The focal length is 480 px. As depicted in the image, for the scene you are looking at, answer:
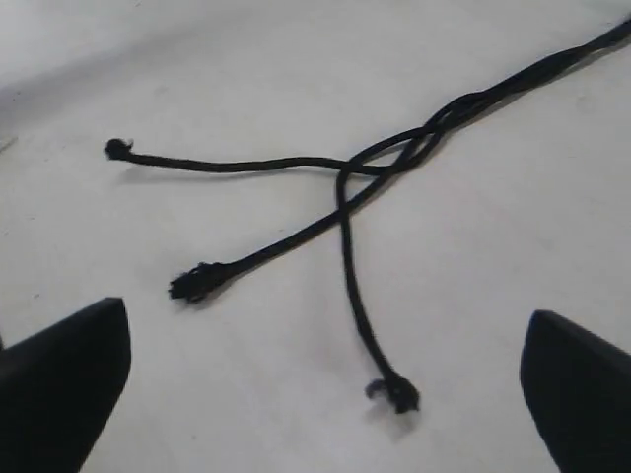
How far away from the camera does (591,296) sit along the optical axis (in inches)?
11.06

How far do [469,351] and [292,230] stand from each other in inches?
5.10

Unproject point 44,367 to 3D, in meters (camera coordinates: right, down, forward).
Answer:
(-0.048, 0.026, 0.087)

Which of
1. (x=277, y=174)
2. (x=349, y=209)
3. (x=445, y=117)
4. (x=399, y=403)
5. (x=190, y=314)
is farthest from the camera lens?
(x=445, y=117)

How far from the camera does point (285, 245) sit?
0.306 meters

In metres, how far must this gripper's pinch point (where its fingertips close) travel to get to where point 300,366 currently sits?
0.144

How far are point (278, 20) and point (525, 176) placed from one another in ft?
0.987

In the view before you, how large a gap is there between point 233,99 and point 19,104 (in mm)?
183

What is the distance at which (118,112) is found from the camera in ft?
1.338

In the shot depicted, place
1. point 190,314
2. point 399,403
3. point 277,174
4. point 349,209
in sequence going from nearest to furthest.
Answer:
point 399,403, point 190,314, point 349,209, point 277,174

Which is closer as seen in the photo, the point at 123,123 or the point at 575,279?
the point at 575,279

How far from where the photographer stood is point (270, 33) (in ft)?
1.599

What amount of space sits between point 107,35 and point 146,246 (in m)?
0.289

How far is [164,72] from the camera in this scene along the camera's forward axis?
0.447 m

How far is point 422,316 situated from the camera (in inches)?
10.80

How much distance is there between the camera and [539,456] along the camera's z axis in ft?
0.740

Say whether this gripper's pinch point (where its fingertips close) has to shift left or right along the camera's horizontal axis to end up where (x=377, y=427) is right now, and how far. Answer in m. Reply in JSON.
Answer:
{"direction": "right", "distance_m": 0.028}

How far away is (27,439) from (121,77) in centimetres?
41.6

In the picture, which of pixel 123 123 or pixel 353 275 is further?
pixel 123 123

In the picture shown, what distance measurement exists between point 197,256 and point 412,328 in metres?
0.138

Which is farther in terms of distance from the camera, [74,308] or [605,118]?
[605,118]

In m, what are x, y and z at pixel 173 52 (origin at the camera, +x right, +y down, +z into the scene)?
(-0.136, -0.158, 0.468)

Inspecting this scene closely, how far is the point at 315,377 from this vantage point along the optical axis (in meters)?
0.252

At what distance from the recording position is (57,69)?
0.455 metres

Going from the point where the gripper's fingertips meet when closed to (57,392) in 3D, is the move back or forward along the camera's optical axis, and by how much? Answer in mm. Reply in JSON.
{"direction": "back", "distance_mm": 29}

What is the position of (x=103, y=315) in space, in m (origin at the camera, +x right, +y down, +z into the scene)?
(-0.046, 0.021, 0.106)

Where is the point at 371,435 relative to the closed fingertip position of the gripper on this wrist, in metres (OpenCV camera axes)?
(0.025, 0.070, 0.113)
